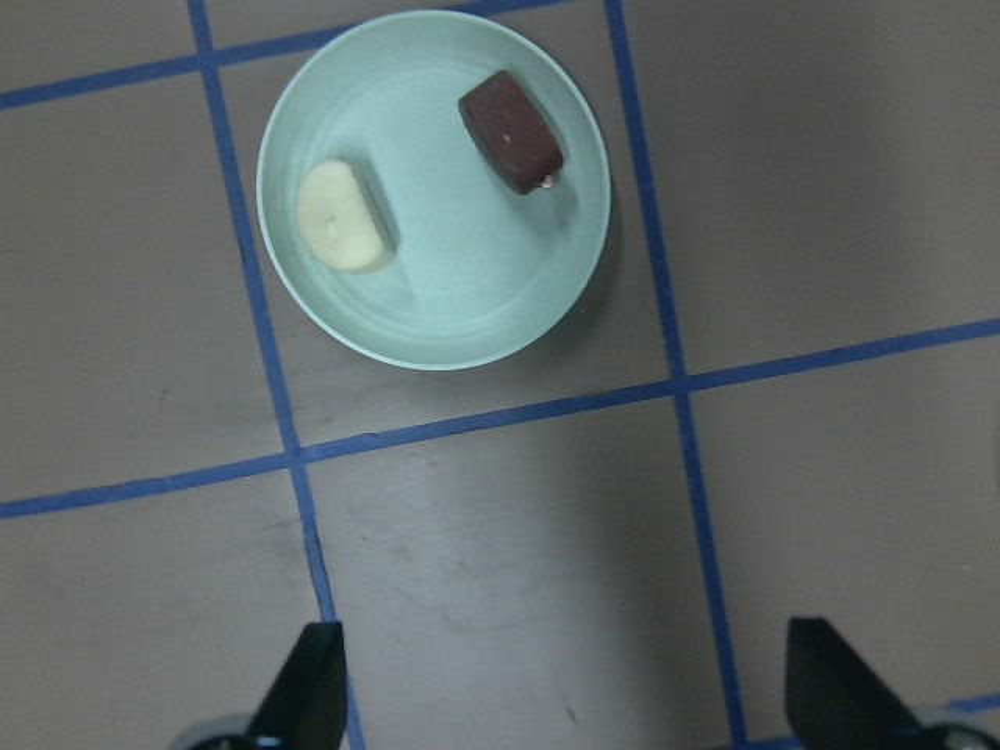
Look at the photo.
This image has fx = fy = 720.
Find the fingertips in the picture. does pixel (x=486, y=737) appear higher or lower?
lower

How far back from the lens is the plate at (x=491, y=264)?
~43.4 cm

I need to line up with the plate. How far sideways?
left by 2.0 cm

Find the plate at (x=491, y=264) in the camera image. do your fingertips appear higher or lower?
lower

